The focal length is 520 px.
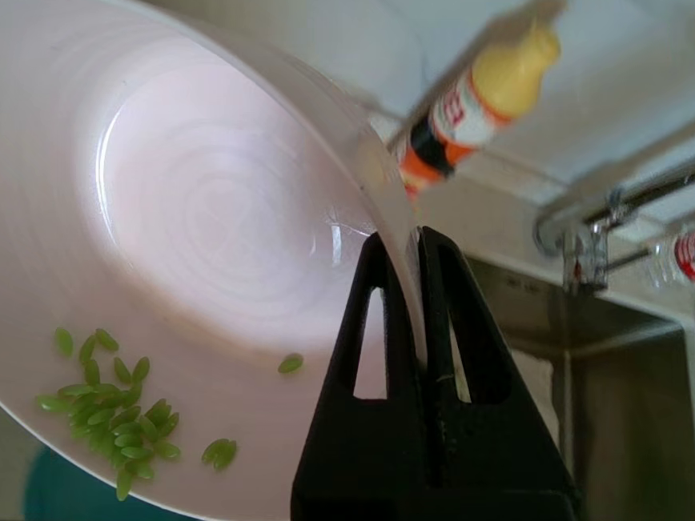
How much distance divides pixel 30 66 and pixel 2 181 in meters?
0.034

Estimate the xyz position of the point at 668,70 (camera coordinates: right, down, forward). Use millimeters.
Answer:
(274, -162, 432)

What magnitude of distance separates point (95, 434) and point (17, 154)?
0.246ft

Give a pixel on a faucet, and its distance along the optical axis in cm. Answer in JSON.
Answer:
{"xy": [646, 194], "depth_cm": 49.0}

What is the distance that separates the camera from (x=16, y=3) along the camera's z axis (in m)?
0.093

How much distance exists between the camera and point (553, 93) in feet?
1.543

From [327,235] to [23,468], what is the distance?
0.335 metres

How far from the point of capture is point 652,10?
0.387m

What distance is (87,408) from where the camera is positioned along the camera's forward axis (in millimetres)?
140

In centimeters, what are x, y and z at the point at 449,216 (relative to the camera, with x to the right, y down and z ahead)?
(11.1, -4.8, 56.1)

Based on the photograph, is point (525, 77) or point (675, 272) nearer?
point (525, 77)

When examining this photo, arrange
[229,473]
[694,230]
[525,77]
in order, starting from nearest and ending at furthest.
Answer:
[229,473] < [525,77] < [694,230]

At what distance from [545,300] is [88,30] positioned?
1.980 ft

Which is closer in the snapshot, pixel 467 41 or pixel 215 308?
pixel 215 308

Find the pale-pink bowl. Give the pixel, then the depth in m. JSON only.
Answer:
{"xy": [86, 217], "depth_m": 0.153}

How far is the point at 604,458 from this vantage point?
66.8 centimetres

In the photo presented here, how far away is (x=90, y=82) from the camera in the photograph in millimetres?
128

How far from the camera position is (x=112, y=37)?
0.117 metres

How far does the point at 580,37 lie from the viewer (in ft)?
1.368
